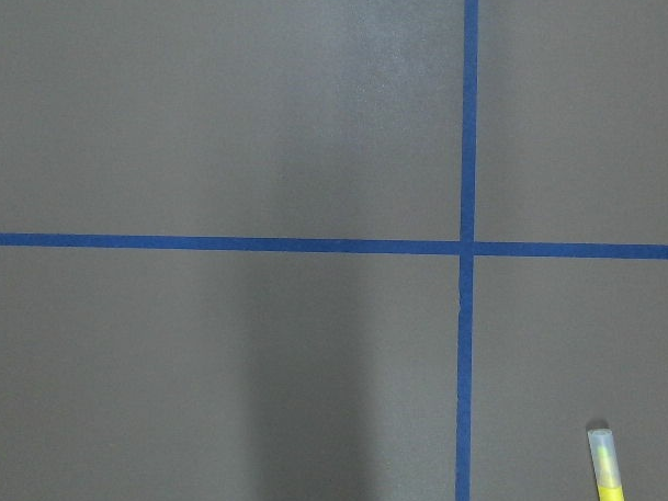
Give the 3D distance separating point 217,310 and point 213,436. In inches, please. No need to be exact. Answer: 4 in
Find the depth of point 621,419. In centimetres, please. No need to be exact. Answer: 35 cm
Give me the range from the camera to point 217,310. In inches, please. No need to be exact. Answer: 15 in
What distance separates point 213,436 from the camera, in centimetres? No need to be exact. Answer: 38 cm
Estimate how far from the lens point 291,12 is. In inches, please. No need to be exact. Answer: 15 in
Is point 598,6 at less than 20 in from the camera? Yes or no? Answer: yes
